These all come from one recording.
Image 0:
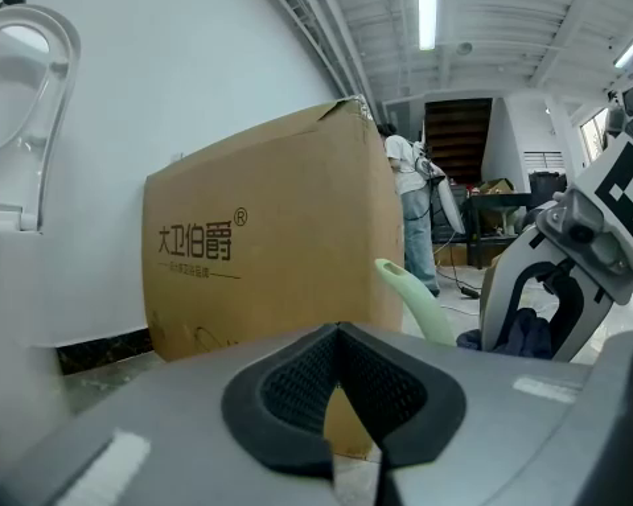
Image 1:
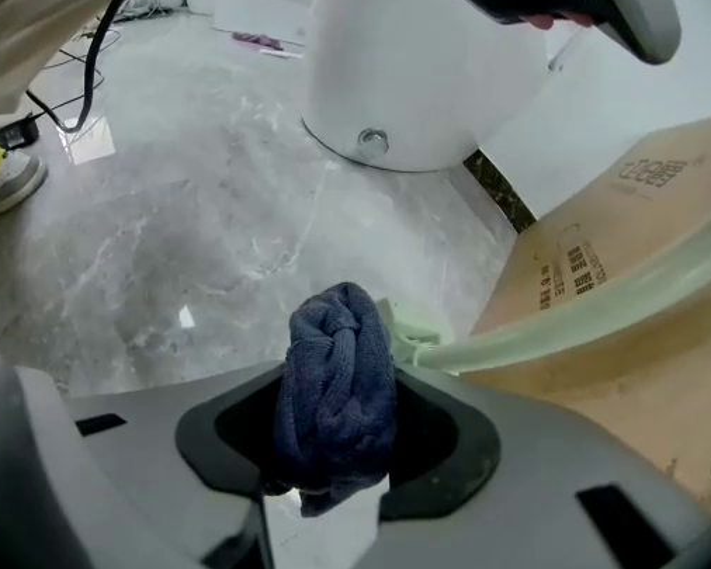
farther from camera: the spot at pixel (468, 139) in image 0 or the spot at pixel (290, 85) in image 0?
The spot at pixel (468, 139) in image 0 is deeper.
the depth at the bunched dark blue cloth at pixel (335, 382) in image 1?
I'd estimate 0.09 m.
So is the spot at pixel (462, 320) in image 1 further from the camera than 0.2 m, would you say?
Yes.
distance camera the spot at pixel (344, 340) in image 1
About 0.09 m from the camera.
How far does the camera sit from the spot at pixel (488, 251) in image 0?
The depth is 1.97 m.
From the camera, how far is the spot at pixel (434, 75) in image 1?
About 0.22 m from the camera.
